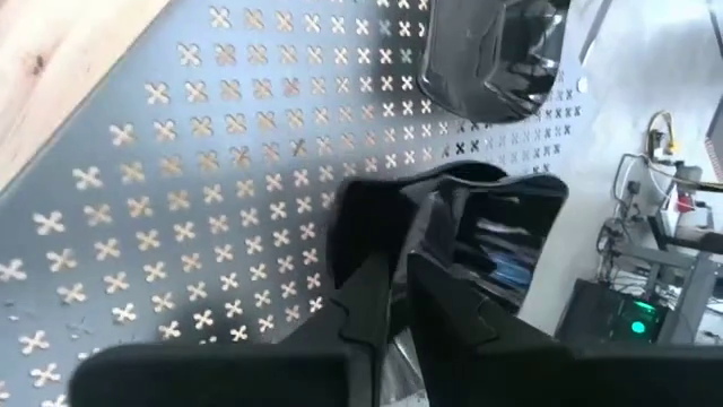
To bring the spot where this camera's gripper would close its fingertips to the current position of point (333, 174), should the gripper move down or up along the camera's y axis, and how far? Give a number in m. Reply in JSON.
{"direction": "up", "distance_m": 0.032}

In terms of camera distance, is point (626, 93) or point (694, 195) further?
point (694, 195)

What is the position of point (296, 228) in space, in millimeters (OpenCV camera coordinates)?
(-27, 9, 147)

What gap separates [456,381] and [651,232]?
12.408 feet

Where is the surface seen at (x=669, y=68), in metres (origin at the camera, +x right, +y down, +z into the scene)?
(2.246, -1.014, 2.676)

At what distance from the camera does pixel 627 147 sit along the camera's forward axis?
8.418 ft

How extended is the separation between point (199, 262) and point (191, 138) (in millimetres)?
43

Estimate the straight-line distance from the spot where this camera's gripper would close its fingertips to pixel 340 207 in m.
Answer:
0.051

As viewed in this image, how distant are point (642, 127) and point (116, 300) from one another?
10.916 feet

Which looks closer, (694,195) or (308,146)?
(308,146)

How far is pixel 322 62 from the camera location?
0.466 ft

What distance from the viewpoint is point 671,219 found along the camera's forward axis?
294.5 cm

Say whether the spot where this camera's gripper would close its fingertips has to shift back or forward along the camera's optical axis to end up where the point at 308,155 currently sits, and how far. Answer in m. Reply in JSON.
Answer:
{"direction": "forward", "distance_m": 0.037}

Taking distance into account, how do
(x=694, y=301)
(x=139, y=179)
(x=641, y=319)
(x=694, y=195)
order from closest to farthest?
(x=139, y=179) → (x=641, y=319) → (x=694, y=301) → (x=694, y=195)

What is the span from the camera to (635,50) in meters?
2.362

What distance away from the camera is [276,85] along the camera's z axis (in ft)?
0.438

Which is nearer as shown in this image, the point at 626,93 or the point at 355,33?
the point at 355,33

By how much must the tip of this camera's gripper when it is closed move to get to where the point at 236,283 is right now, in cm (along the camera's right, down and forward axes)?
(-5.8, 1.0, 2.7)

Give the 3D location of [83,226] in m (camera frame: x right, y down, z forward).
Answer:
(-0.083, 0.006, 0.108)

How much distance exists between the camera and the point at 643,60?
245.4 centimetres

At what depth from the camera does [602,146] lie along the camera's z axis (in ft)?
7.808

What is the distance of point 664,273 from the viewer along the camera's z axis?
2592 mm

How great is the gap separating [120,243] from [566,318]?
2.594 metres

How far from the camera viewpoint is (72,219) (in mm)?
106

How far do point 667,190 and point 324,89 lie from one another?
12.398 feet

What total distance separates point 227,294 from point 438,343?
0.089m

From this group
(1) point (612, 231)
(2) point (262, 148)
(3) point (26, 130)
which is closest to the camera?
(2) point (262, 148)
